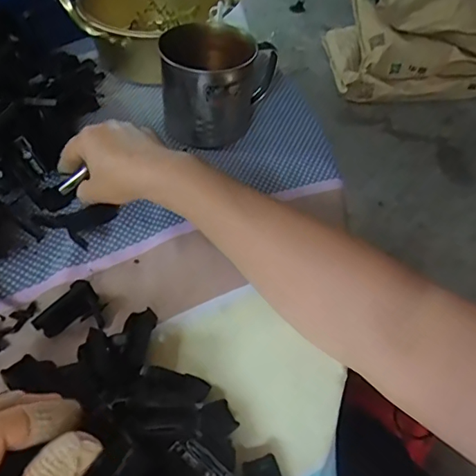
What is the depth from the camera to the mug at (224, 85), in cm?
50.2
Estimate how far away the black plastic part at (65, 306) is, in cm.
37.1
